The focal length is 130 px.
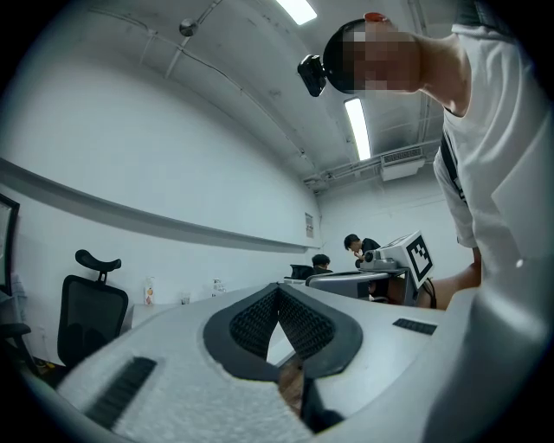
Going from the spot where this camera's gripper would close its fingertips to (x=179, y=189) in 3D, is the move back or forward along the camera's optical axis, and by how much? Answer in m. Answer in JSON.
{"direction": "forward", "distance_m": 0.854}

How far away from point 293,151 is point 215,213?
1.798 metres

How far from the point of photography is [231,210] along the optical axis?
1347mm

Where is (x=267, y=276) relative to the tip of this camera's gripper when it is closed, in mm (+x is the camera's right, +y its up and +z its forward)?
(-108, -740, 1647)

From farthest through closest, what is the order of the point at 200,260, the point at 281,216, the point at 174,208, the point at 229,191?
the point at 281,216
the point at 229,191
the point at 200,260
the point at 174,208

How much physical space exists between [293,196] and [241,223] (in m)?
1.359

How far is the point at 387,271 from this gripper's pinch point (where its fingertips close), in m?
0.145

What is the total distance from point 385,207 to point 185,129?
359.4 centimetres

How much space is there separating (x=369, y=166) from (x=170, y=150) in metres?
3.252

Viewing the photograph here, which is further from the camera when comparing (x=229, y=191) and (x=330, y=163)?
(x=330, y=163)

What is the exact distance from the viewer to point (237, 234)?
1.427m

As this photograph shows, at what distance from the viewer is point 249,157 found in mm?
1714

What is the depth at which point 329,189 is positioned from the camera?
3.247m

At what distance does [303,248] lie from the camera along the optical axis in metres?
2.629

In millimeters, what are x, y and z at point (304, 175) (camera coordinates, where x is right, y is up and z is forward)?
(649, 1000, 2808)

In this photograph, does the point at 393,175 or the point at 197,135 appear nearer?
the point at 197,135

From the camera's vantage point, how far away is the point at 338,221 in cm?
295.8

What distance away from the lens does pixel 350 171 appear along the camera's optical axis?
254.2cm

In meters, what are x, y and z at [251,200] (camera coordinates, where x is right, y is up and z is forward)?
(-0.293, 0.245, 1.604)

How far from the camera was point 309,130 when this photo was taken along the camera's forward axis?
1917mm

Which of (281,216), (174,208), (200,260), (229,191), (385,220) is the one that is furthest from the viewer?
(385,220)

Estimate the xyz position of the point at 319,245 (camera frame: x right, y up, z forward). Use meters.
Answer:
(1.056, -0.599, 2.986)

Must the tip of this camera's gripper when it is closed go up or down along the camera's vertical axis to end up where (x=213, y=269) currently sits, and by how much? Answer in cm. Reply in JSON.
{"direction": "down", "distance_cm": 44.6}

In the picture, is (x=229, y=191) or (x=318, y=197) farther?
(x=318, y=197)

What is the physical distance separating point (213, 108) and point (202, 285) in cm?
210.6

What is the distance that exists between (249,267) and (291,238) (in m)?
0.859

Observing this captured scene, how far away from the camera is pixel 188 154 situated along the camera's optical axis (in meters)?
1.053
